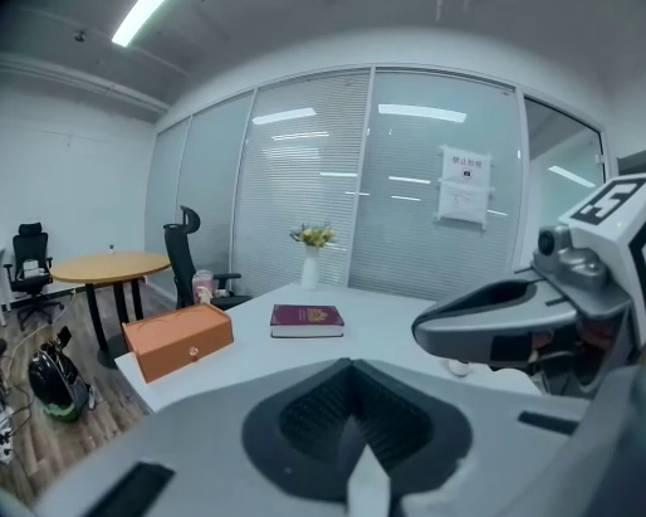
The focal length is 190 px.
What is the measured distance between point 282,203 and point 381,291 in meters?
0.998

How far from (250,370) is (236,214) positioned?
155.1cm

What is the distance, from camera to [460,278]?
102.0 centimetres

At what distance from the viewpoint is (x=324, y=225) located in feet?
3.287

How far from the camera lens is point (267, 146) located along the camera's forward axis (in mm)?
1486

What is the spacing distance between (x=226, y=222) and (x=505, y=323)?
1.960 m

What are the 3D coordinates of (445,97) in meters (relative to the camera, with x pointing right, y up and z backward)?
(0.809, 1.157, -0.932)

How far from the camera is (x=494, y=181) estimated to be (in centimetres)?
88.3

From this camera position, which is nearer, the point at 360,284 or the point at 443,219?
the point at 443,219

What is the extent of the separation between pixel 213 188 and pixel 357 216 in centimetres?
149.7

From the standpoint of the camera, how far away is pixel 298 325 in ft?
1.761

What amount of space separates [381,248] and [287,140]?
113.8cm

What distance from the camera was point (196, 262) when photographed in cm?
194.9

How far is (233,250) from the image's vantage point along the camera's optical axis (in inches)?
67.14

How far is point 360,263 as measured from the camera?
127.2cm

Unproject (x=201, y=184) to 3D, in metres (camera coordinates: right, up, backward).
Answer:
(-1.304, 0.784, -1.836)

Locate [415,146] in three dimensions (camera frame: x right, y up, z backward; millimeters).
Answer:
(587, 753, -1061)

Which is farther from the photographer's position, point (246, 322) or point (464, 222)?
point (464, 222)

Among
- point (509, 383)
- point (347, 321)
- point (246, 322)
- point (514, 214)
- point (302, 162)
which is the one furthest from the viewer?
point (302, 162)

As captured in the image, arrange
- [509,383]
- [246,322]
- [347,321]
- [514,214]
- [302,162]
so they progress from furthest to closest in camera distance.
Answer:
[302,162]
[514,214]
[347,321]
[246,322]
[509,383]

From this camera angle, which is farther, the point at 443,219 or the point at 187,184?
the point at 187,184

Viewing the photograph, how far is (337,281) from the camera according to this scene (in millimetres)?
1334

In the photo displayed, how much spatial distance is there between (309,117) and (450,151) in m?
1.073
